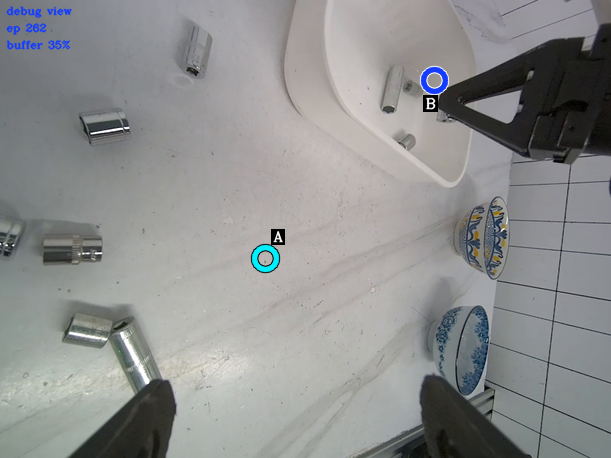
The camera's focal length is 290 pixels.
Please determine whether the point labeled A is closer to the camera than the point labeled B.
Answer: Yes.
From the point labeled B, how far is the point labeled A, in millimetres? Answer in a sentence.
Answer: The point labeled A lies at a distance from the point labeled B of about 307 mm.
